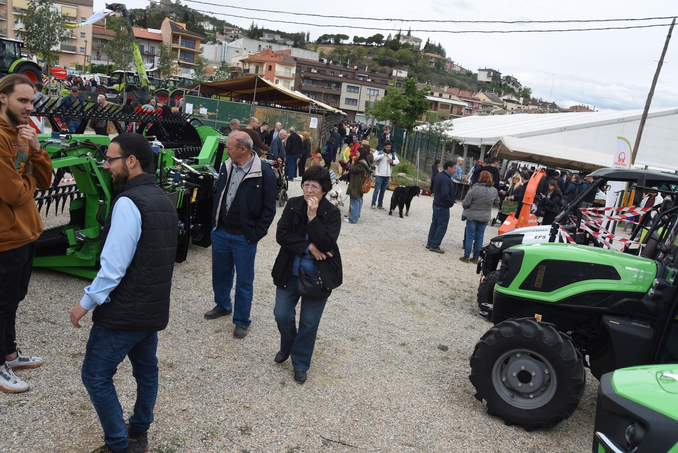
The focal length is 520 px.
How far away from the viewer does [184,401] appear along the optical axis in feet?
12.0

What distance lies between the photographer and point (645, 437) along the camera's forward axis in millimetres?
2018

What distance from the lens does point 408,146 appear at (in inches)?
1139

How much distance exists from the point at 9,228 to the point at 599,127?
2395 cm

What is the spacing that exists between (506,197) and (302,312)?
1219 cm

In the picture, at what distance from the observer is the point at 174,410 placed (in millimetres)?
3535

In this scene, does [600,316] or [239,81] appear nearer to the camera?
[600,316]

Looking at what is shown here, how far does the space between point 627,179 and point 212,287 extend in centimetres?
443

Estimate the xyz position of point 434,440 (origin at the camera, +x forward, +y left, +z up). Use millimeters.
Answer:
(3695, -689, -1538)

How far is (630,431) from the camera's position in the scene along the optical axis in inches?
83.0

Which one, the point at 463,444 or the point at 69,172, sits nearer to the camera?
the point at 463,444

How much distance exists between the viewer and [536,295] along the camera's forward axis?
431cm

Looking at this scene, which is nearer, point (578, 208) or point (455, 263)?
point (578, 208)

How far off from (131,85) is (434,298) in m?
22.5

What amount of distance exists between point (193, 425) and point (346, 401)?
122 cm

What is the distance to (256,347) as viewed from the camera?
4.72 meters

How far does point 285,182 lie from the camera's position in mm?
11942

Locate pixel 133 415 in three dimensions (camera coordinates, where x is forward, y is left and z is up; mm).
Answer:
(3010, 1217, -1114)

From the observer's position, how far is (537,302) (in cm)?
435

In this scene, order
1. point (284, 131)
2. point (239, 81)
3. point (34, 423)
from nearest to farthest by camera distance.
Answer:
1. point (34, 423)
2. point (284, 131)
3. point (239, 81)

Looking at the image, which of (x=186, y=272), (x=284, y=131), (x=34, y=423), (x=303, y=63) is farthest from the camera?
(x=303, y=63)

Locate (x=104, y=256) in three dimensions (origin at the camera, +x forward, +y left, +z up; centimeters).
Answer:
(249, 114, -15)

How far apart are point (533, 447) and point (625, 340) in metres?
1.02
